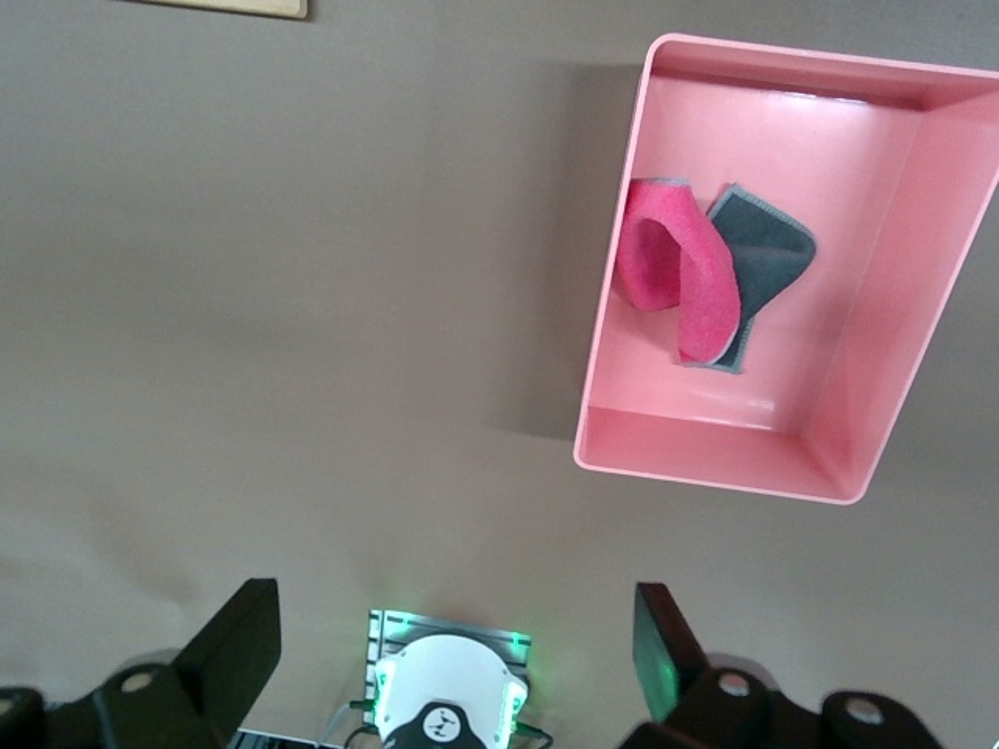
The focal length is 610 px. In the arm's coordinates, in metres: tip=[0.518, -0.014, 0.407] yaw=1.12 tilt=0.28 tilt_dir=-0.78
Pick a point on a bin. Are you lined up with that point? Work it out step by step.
Bin: pixel (703, 462)
Spot straight below the gripper: (529, 273)
Offset right in the picture ≈ 0.155 m
Offset up in the picture ≈ -0.147 m
Picture right, in the arm's axes = (cos(yaw), sin(yaw)) = (cos(1.12), sin(1.12)) = (0.436, 0.900)
Picture up, in the arm's axes = (-sin(yaw), cos(yaw)) = (-0.900, 0.436)
Move = offset right × picture right + offset up × picture up = 0.155 × (0.436, 0.900) + (-0.147) × (-0.900, 0.436) = (0.200, 0.075) m
Target = tip + move = (0.518, -0.014) + (0.200, 0.075) = (0.718, 0.061) m
Length of the move = √(0.200² + 0.075²) = 0.214 m
Lined up (within 0.02 m)? 0.214 ≥ 0.02, so no
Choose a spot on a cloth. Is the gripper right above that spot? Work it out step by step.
Cloth: pixel (686, 289)
Spot straight below the gripper: (529, 273)
Offset right in the picture ≈ 0.123 m
Offset up in the picture ≈ 0.005 m (measured parallel to the ground, though from here the point appears below the landing spot)
Picture right, in the arm's axes = (cos(yaw), sin(yaw)) = (cos(1.12), sin(1.12)) = (0.436, 0.900)
Picture up, in the arm's axes = (-sin(yaw), cos(yaw)) = (-0.900, 0.436)
Move = offset right × picture right + offset up × picture up = 0.123 × (0.436, 0.900) + 0.005 × (-0.900, 0.436) = (0.049, 0.113) m
Target = tip + move = (0.518, -0.014) + (0.049, 0.113) = (0.567, 0.099) m
Length of the move = √(0.049² + 0.113²) = 0.123 m
Lined up (within 0.02 m)? 0.123 ≥ 0.02, so no
